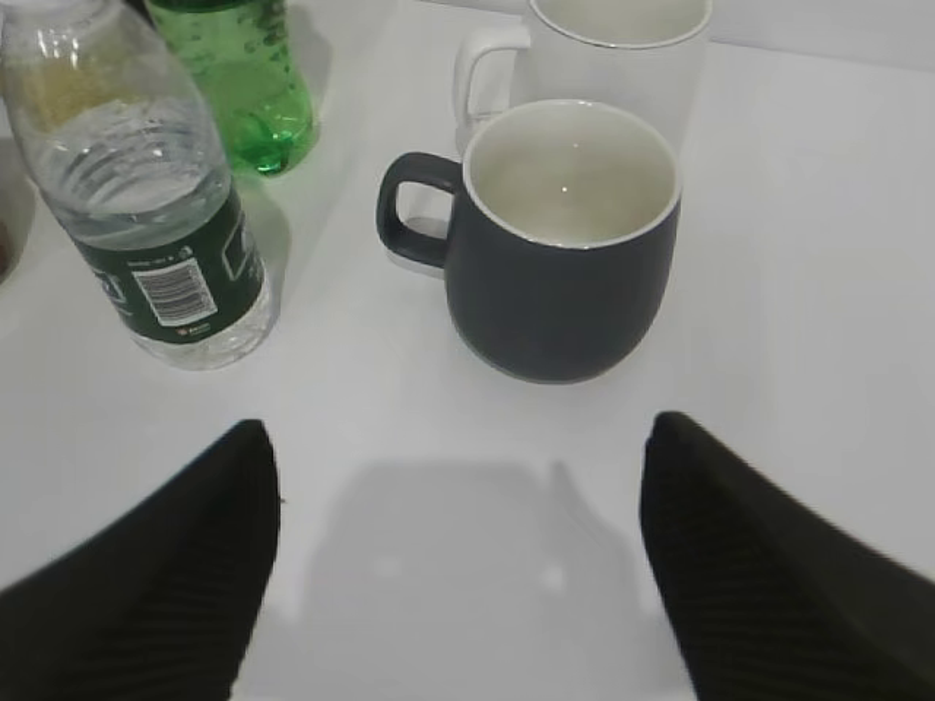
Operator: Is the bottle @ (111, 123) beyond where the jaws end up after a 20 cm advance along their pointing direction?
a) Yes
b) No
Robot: b
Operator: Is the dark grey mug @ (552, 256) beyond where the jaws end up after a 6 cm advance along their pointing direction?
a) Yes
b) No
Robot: a
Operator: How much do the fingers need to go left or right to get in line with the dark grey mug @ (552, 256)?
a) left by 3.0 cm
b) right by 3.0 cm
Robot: b
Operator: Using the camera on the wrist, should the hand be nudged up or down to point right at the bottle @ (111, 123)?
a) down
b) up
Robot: b
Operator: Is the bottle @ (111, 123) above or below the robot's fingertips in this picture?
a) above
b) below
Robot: a
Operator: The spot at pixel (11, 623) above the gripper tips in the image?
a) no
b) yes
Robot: a
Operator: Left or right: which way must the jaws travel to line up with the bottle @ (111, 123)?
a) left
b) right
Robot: a
